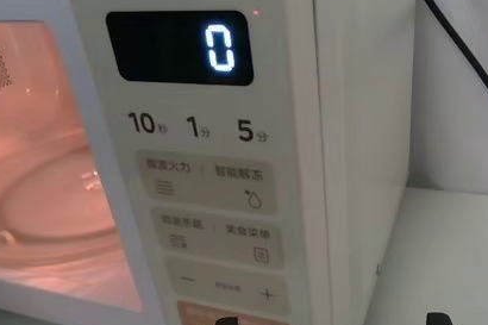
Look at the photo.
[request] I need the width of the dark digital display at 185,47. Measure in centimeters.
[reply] Roughly 2.3 cm
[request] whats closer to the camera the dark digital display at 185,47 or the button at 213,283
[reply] The dark digital display
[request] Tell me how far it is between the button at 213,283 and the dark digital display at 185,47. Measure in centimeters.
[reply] Roughly 10.5 cm
